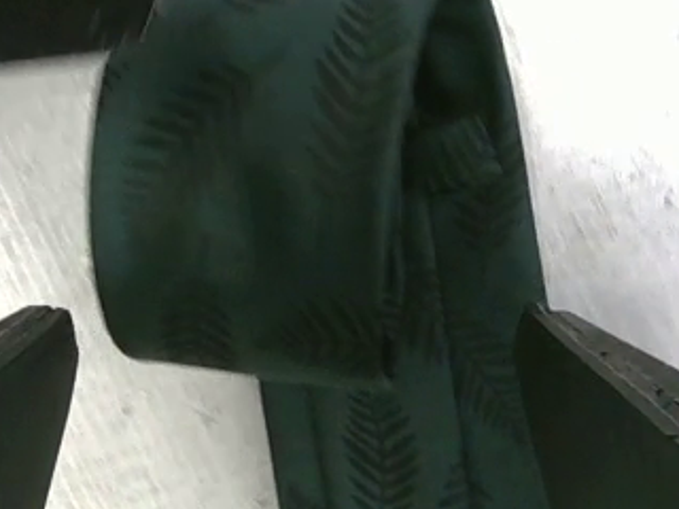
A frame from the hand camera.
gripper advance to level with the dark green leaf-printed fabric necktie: 0.7 centimeters
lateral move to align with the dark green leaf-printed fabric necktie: 0.6 centimeters right
